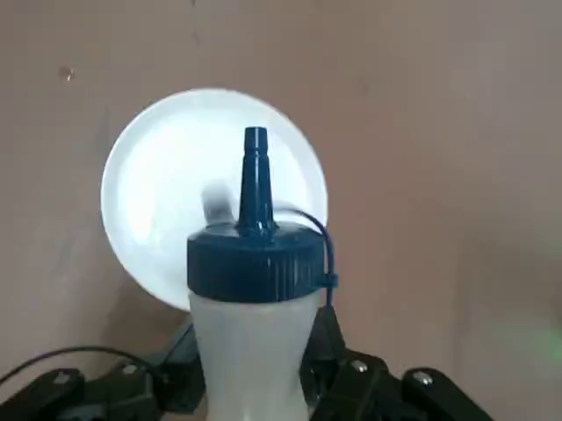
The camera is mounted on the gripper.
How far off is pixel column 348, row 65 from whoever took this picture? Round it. 14 inches.
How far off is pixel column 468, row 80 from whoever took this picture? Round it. 17 inches.
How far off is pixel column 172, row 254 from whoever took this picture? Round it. 11 inches.
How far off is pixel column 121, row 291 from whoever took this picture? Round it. 10 inches.
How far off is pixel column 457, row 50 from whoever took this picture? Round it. 17 inches.
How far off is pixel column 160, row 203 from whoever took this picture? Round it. 11 inches.
